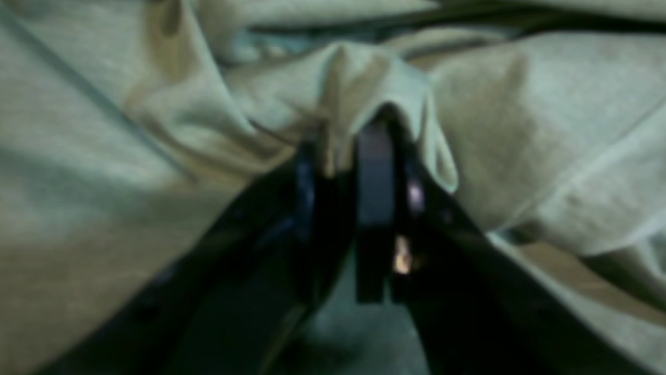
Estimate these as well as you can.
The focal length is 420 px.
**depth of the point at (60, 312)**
12.2 cm

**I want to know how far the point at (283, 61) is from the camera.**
11.8 cm

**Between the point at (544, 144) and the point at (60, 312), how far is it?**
14.2 cm

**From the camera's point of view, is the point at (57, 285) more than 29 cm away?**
no

